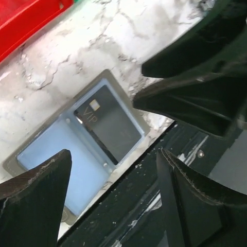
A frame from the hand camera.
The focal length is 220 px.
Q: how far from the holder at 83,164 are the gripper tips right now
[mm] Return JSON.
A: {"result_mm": 109}
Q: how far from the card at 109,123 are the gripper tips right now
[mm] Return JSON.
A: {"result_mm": 122}
